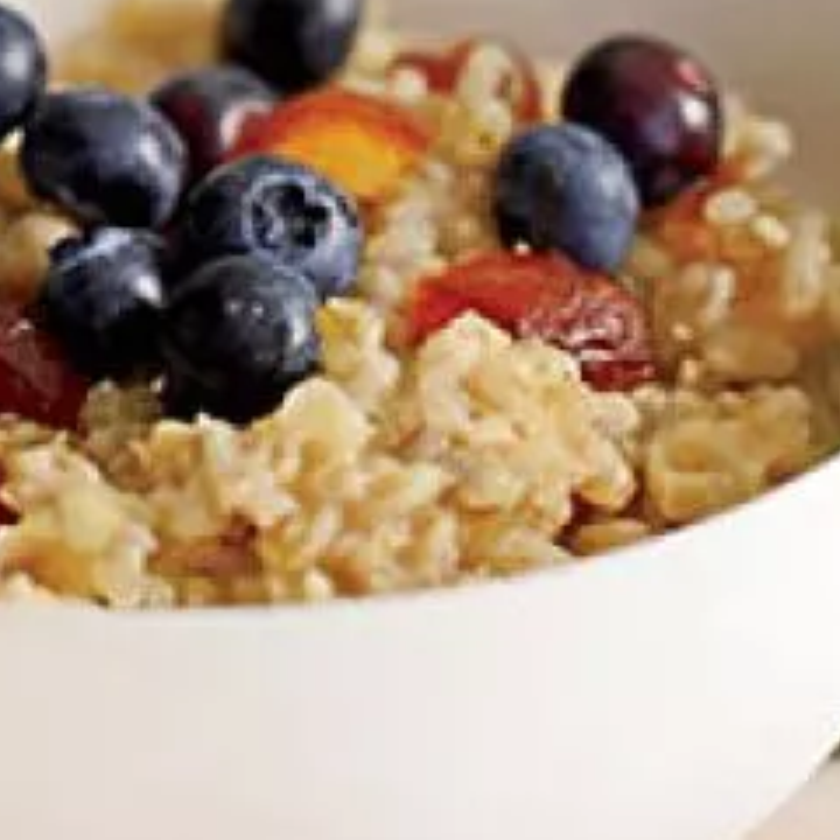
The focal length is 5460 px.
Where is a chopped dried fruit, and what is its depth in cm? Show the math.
Position in the image: (544, 309)
Opposite edges: (425, 278), (649, 341)
Size in pixels = sqrt((649 - 425)^2 + (341 - 278)^2) = 233 px
Real size ≈ 1.9 cm
Depth = focal length * real size / size in pixels = 5460 * 1.9 / 233 = 44.5 cm
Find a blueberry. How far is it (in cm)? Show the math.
Position in the image: (274, 222)
Opposite edges: (183, 204), (358, 239)
Size in pixels = sqrt((358 - 183)^2 + (239 - 204)^2) = 178 px
Real size ≈ 1.5 cm
Depth = focal length * real size / size in pixels = 5460 * 1.5 / 178 = 46.0 cm
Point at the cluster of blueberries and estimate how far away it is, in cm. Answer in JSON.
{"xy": [211, 211], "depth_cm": 44.9}
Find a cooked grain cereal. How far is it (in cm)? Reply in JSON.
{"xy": [141, 477], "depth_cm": 43.2}
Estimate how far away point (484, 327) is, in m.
0.44
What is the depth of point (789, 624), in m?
0.42
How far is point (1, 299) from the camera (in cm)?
45.3
